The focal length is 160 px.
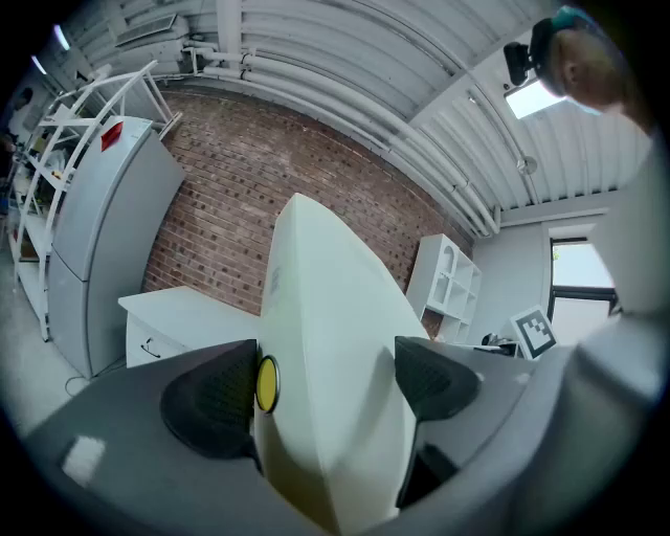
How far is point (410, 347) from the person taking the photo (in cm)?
7.2

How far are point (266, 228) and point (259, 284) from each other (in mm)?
408

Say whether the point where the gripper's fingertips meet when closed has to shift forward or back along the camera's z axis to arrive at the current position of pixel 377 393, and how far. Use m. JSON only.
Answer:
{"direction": "back", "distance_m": 0.040}

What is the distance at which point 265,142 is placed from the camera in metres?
1.064

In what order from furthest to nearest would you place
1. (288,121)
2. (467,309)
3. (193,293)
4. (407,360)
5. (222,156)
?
(467,309) → (288,121) → (222,156) → (193,293) → (407,360)

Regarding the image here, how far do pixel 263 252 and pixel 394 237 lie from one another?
3.838 feet

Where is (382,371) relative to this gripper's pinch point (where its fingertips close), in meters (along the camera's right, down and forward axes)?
(0.021, 0.009, -0.029)

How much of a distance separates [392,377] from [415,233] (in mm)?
1740

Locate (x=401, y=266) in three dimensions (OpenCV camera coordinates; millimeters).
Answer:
(666, -1, 1484)

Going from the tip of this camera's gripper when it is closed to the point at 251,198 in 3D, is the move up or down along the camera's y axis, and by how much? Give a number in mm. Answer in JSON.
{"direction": "up", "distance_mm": 563}

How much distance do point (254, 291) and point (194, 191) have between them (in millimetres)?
913

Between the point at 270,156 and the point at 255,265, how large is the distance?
89.0cm

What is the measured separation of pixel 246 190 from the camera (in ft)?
3.388

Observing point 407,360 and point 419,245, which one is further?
point 419,245

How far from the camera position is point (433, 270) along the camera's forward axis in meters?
1.235

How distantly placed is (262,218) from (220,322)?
29.78 inches

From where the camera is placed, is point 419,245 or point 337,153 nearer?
point 337,153

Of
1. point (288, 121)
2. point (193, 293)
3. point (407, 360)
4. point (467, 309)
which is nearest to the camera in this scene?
point (407, 360)

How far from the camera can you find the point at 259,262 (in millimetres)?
1071

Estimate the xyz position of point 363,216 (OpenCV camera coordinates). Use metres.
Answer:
(0.266, -0.447, 1.348)

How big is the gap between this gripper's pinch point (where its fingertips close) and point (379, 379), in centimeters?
4.0

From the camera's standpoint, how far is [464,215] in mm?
1679

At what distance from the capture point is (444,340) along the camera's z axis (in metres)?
1.486

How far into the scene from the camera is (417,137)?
3.449 ft

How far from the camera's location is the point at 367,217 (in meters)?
1.361

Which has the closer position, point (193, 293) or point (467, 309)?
point (193, 293)

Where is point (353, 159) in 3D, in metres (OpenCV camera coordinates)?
(0.185, -1.015, 1.325)
